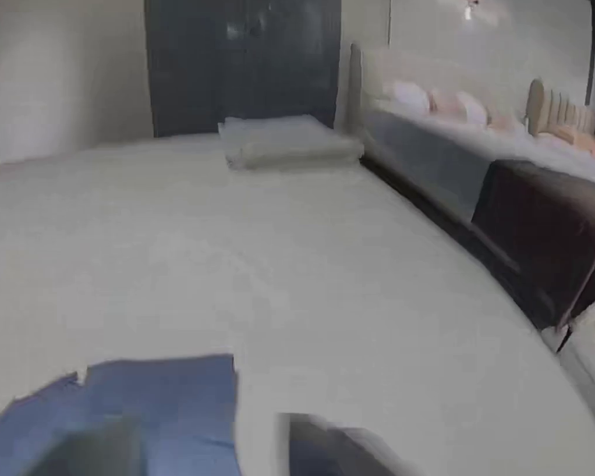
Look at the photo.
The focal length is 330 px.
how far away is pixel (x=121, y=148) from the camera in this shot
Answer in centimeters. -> Approximately 80.4 cm.
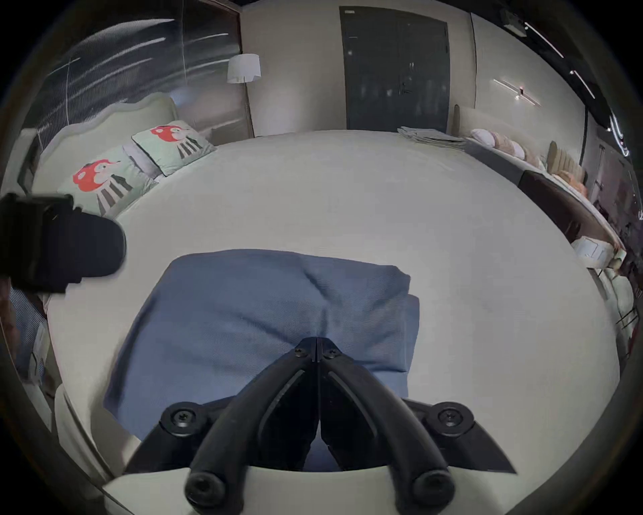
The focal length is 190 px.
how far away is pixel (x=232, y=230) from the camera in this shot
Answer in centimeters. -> Approximately 24.4 cm.
